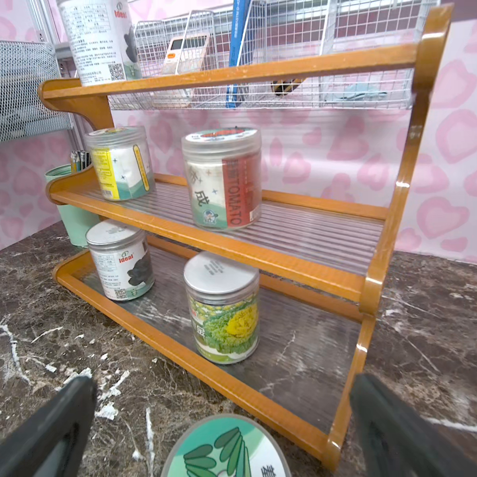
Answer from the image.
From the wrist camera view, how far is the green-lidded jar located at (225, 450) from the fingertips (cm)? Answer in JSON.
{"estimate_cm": 11.9}
